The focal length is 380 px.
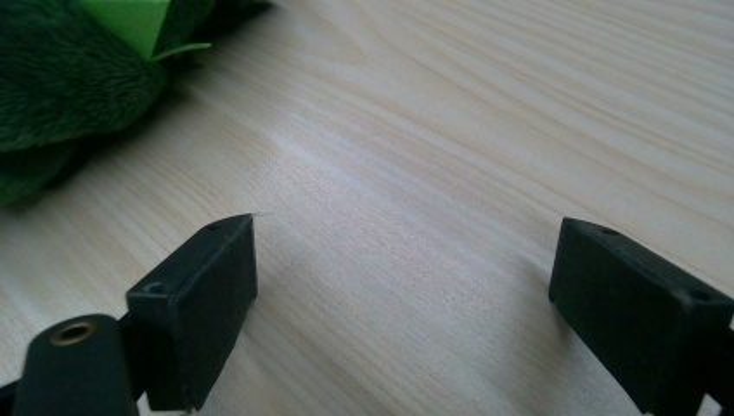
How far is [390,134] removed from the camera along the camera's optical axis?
12.9 cm

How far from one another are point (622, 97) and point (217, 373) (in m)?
0.16

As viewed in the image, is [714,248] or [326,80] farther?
[326,80]

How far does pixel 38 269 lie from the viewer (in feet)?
0.35

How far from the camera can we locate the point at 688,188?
0.12m

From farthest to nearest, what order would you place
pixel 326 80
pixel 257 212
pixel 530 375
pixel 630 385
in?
1. pixel 326 80
2. pixel 257 212
3. pixel 530 375
4. pixel 630 385

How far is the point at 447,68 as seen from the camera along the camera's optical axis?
0.476ft

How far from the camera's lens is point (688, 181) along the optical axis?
0.393ft

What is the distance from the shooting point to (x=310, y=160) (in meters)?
0.12

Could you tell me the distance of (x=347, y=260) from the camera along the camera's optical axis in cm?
10.7

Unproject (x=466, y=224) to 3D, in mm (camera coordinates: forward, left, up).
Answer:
(113, -30, -5)

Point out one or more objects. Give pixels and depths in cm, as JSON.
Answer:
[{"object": "toy", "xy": [59, 78], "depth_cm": 10.3}]

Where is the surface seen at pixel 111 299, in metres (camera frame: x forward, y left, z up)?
(0.101, 0.069, -0.025)

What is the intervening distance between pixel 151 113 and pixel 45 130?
0.04m

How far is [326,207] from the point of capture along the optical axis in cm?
11.5

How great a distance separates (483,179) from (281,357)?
8.0cm

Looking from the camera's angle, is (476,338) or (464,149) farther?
(464,149)

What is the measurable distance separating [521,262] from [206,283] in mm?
83
